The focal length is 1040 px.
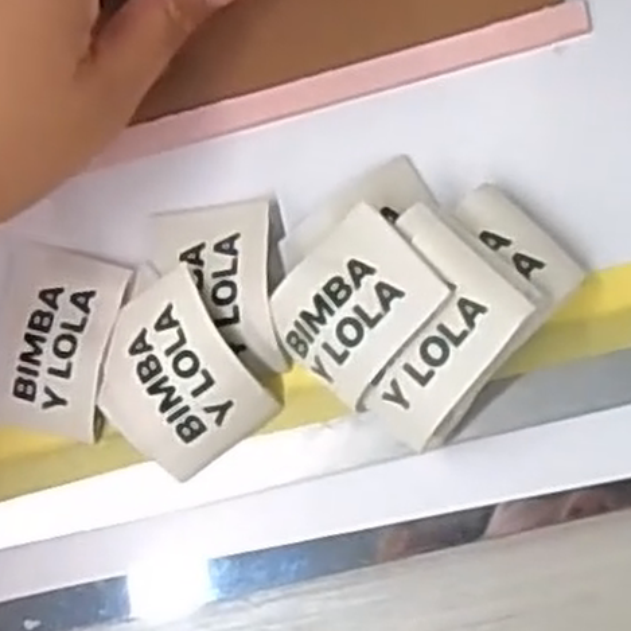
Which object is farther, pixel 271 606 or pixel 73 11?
pixel 271 606

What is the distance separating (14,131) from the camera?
0.282 m

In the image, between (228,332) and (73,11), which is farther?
(228,332)

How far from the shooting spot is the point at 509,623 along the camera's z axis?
320 millimetres

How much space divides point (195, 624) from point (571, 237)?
0.174 meters

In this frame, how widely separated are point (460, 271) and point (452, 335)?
0.018m

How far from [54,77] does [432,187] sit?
11.1cm

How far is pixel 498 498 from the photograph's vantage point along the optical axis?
12.04 inches

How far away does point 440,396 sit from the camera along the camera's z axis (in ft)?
0.938

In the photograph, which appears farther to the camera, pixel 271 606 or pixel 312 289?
pixel 271 606

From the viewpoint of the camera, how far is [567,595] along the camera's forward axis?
31.5 centimetres

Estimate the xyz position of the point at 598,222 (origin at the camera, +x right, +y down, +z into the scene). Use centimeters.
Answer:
(8.4, -2.8, 30.3)

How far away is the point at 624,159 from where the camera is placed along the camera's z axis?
30.3 centimetres

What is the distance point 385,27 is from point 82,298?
0.416ft

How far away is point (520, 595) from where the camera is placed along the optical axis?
0.319 m

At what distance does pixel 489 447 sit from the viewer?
0.313 meters

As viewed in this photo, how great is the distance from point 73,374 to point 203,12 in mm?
118

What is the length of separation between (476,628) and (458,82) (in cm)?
17.0

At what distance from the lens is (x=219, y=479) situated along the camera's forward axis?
0.324 m

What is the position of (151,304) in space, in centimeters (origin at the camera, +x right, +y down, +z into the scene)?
(-5.0, -0.3, 32.1)

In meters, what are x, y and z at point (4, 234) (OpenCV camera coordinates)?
(-0.100, -0.026, 0.344)
